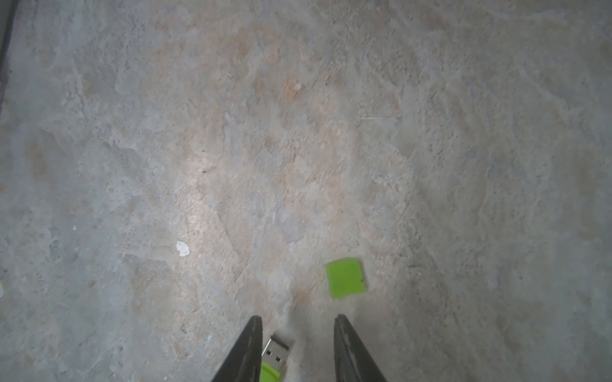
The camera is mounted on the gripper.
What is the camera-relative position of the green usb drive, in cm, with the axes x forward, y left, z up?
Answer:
(12.1, 1.2, -7.9)
